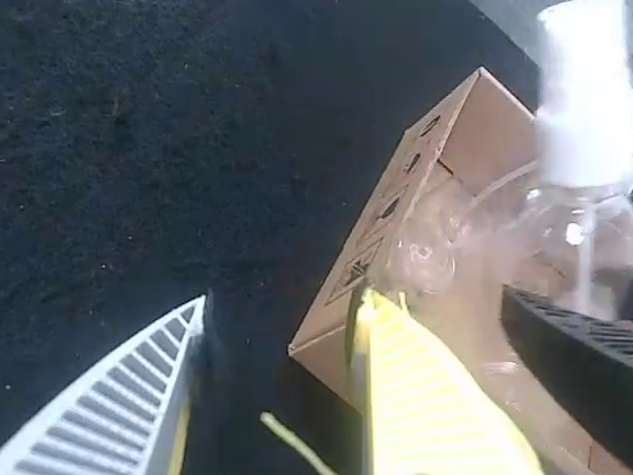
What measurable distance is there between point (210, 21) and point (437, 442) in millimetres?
227

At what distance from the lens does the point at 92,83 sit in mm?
216

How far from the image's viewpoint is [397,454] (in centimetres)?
8.6

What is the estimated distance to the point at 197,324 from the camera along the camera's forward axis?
0.125 meters

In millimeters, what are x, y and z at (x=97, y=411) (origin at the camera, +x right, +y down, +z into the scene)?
(-35, 28, 95)

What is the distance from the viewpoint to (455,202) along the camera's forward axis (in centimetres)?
30.1

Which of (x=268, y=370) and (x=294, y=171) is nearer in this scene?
(x=268, y=370)

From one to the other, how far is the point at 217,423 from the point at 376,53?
0.219m

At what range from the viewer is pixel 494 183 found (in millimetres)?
304

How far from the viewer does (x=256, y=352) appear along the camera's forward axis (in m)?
0.205

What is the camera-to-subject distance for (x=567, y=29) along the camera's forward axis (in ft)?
0.499

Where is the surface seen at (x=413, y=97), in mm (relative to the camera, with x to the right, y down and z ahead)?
(52, -76, 325)

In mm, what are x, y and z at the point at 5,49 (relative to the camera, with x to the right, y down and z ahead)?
(-108, -66, 203)

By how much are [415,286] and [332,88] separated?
0.105 meters

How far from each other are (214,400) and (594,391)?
11.0 cm

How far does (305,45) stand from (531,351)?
193 millimetres

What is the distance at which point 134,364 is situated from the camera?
0.108 m

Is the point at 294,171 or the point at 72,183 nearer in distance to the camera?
the point at 72,183

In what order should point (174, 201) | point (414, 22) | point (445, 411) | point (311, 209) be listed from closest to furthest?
1. point (445, 411)
2. point (174, 201)
3. point (311, 209)
4. point (414, 22)

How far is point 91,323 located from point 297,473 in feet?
0.267

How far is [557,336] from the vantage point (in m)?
0.147

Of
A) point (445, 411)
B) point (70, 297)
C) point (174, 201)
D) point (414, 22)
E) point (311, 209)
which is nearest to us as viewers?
point (445, 411)

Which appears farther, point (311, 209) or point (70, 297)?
point (311, 209)
